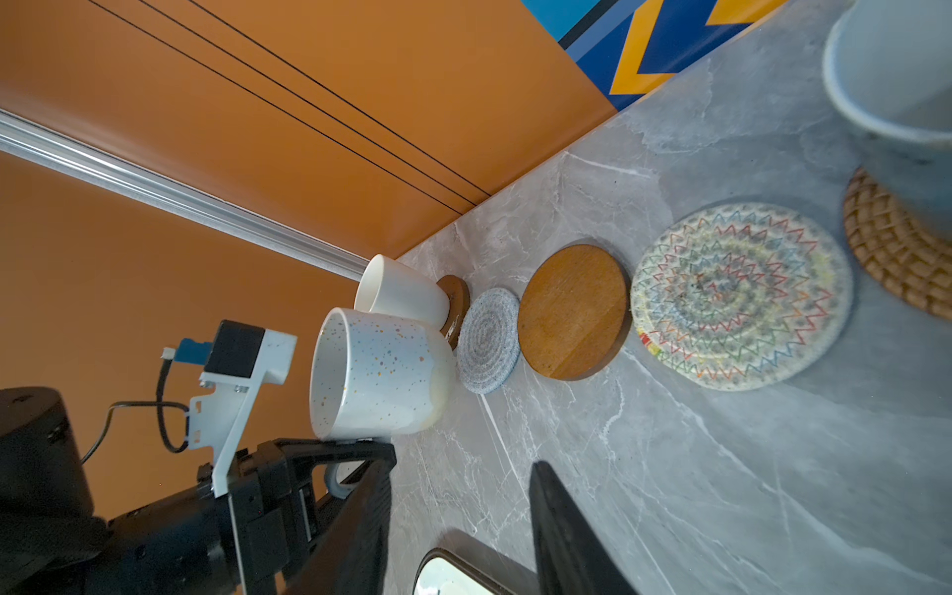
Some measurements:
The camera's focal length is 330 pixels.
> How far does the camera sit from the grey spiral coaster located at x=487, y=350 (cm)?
approximately 35.6 centimeters
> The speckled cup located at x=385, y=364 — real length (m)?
approximately 0.122 meters
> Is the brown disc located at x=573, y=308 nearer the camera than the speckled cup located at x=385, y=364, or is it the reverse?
the speckled cup
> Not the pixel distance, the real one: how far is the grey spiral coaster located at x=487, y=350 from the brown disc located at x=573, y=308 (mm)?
approximately 114 millimeters
